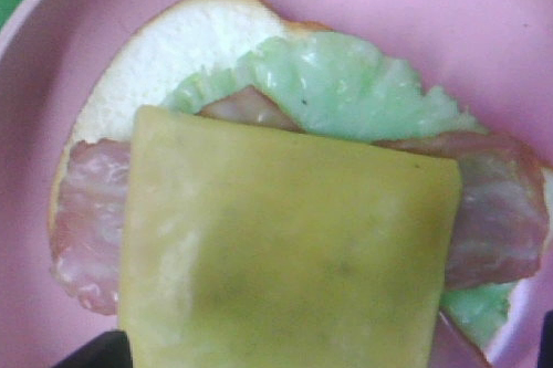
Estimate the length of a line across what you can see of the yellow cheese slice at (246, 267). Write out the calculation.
Real size ≈ 8.1 cm
Edge pixels: (123, 244), (437, 303)
Apparent size = sqrt((437 - 123)^2 + (303 - 244)^2) = 319 px
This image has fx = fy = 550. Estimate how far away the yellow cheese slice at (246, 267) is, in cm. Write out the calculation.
Distance = focal length * real size / apparent size = 550 * 8.1 / 319 = 14.0 cm
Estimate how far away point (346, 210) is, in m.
0.133
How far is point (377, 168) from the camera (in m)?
0.133
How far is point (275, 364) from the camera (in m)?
0.139
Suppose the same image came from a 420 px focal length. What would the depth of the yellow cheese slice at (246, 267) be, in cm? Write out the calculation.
Distance = focal length * real size / apparent size = 420 * 8.1 / 319 = 10.7 cm
